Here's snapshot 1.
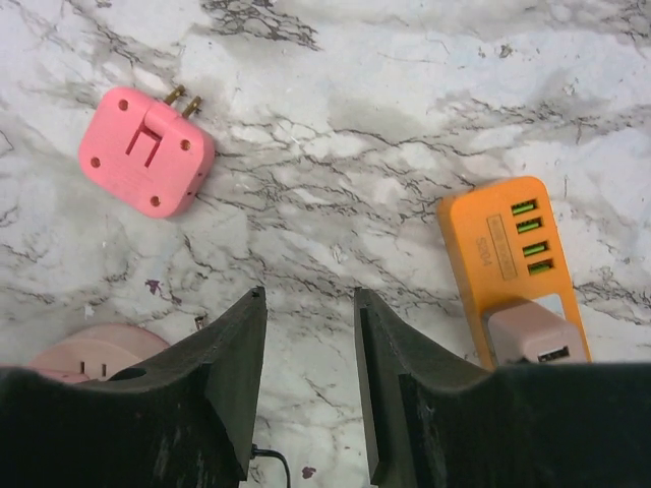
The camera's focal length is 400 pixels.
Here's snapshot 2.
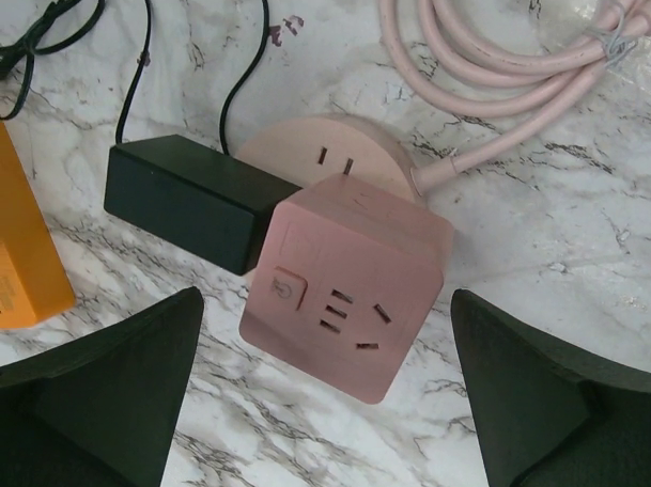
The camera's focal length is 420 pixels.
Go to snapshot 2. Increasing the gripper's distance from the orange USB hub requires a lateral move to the right.
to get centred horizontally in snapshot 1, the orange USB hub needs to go left.
